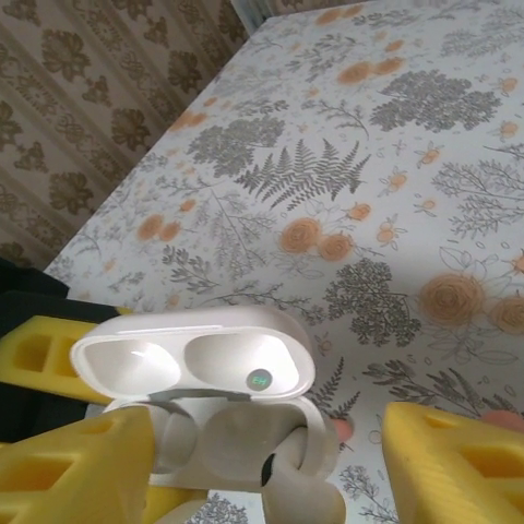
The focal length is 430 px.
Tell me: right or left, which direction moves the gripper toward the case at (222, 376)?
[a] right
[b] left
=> b
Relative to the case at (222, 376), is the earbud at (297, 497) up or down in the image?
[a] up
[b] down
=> b
